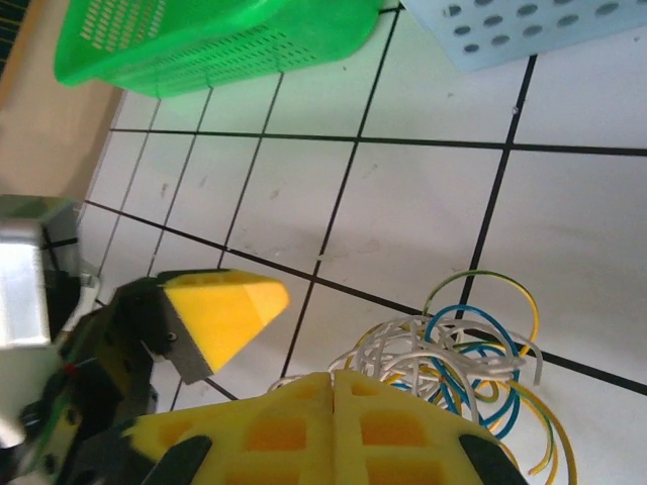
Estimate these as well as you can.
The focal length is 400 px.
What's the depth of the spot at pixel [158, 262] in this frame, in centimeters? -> 38.5 cm
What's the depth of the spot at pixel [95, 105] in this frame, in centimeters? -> 57.1 cm
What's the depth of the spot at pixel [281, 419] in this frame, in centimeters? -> 7.1 cm
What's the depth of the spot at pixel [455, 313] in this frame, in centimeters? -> 20.8 cm
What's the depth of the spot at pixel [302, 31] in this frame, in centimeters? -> 25.4 cm
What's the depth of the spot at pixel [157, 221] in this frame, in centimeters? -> 40.3 cm
